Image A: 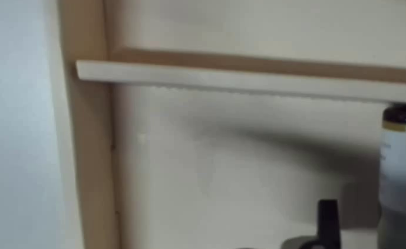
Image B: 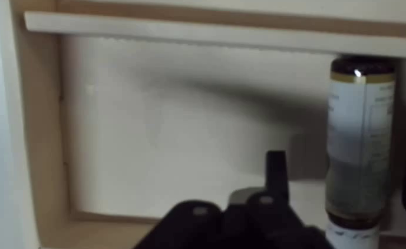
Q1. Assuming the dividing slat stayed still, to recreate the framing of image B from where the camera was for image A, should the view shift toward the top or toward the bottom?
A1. Toward the bottom

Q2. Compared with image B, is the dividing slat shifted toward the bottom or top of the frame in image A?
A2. Bottom

